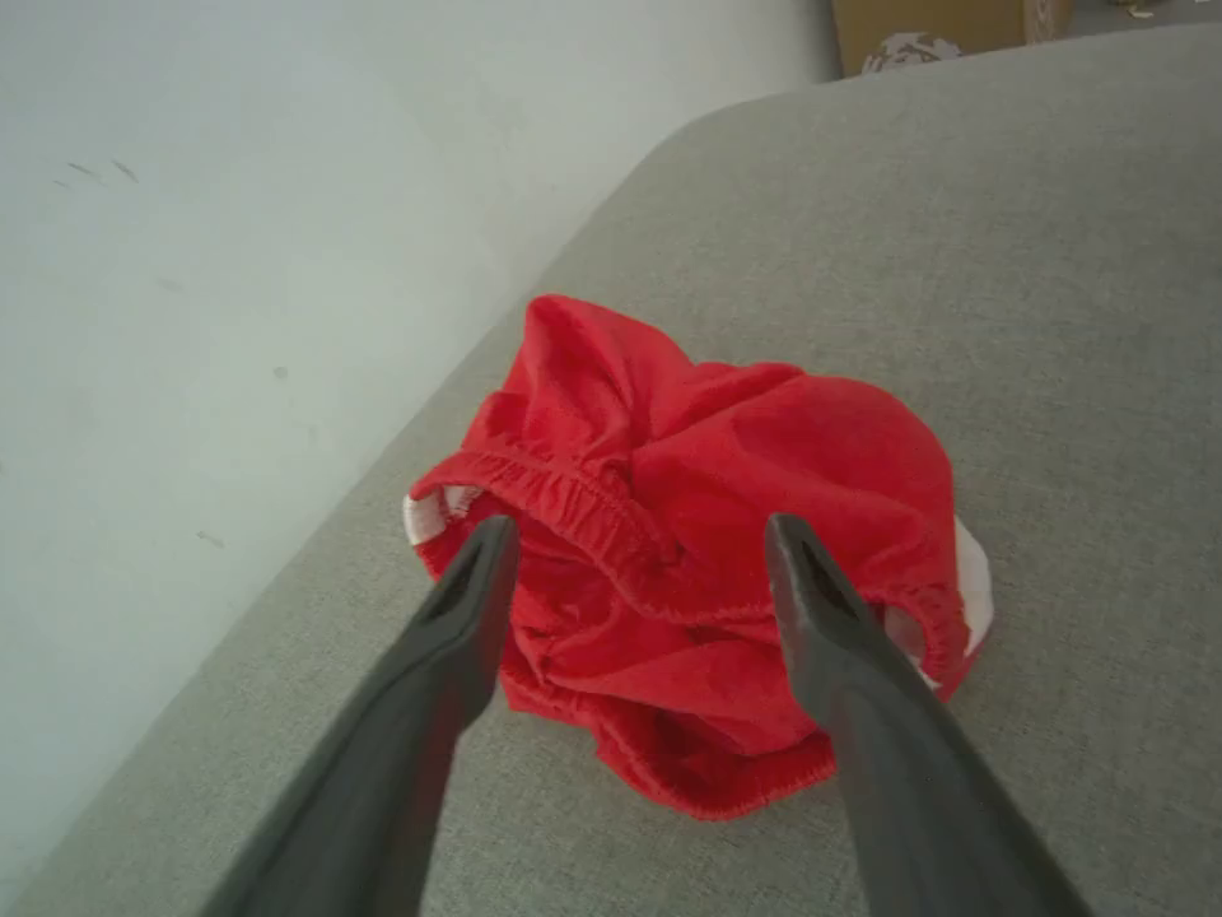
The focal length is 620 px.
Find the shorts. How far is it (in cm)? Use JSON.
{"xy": [693, 548], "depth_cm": 17.2}
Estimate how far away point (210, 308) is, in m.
0.421
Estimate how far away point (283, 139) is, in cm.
42.7
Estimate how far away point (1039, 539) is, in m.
0.197
